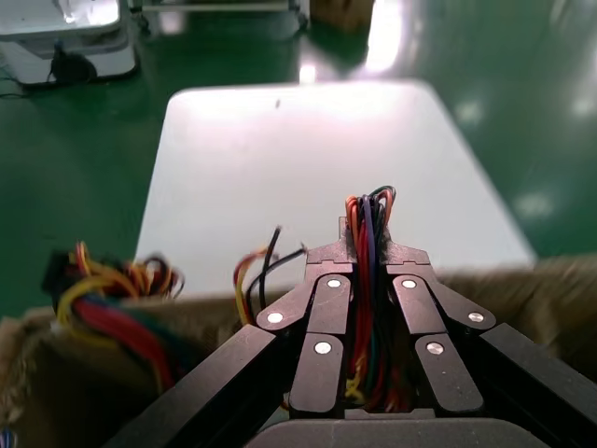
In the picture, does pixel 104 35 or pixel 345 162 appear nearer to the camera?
pixel 345 162

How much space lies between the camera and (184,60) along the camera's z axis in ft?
8.56

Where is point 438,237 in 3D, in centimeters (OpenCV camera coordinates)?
(22.6, 2.2, 63.6)

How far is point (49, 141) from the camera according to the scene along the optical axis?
2.08 meters

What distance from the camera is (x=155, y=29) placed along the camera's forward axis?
2.89 meters

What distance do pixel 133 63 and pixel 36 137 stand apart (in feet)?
2.31

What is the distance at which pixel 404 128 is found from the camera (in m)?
0.84

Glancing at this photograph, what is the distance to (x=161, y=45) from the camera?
274.4 centimetres

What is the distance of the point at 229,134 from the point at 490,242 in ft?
1.74

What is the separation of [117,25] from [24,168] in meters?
0.90

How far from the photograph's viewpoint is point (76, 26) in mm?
2159

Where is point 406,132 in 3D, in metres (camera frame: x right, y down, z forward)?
(0.226, -0.192, 0.834)

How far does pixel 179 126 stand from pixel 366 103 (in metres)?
0.40

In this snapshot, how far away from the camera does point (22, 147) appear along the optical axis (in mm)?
2045

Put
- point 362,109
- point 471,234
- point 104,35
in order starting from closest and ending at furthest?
point 471,234 < point 362,109 < point 104,35

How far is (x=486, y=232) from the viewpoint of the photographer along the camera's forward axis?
0.64 m

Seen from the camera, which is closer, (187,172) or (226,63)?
(187,172)

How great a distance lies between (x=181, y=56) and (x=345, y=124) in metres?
2.15

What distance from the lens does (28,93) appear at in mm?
2356

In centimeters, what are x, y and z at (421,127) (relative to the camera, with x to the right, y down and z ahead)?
(26.1, -20.5, 84.3)

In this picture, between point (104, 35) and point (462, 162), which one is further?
point (104, 35)

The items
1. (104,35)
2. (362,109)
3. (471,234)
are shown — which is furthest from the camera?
(104,35)

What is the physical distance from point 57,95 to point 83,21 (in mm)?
431
